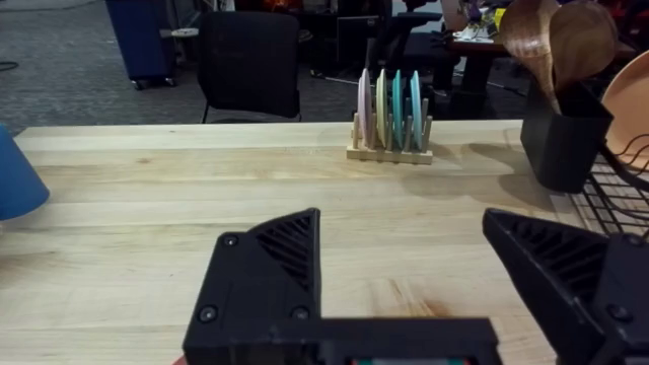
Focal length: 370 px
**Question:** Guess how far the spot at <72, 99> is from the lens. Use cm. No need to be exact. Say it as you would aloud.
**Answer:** Two hundred seventy-two centimetres.

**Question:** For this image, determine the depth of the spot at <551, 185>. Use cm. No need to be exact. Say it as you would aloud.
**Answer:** Forty-four centimetres.

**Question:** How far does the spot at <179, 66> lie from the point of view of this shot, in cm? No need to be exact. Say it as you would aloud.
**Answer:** Three hundred thirty-three centimetres.

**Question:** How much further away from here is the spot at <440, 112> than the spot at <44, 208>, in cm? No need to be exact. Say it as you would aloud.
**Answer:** One hundred seventy-seven centimetres.

